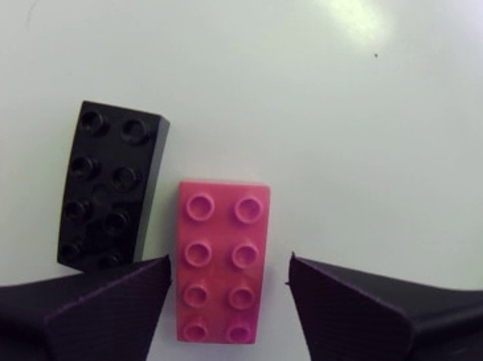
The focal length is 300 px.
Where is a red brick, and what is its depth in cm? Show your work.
Position in the image: (224, 234)
Edge pixels: (175, 260), (263, 264)
Size in the image = sqrt((263 - 175)^2 + (264 - 260)^2) = 88 px
True size ≈ 3.5 cm
Depth = focal length * true size / size in the image = 300 * 3.5 / 88 = 11.9 cm
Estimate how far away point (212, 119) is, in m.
0.12
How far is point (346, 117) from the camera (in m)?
0.12
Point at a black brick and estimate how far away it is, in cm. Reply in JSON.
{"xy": [111, 185], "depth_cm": 9.7}
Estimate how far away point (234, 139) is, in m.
0.12
